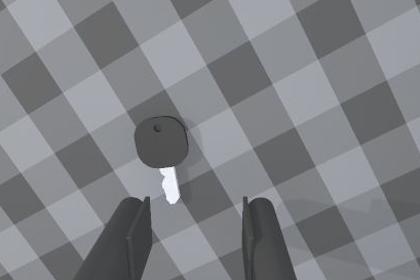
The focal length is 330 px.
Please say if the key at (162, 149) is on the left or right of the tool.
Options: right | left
left
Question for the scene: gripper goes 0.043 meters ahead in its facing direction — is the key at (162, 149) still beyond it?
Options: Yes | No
No
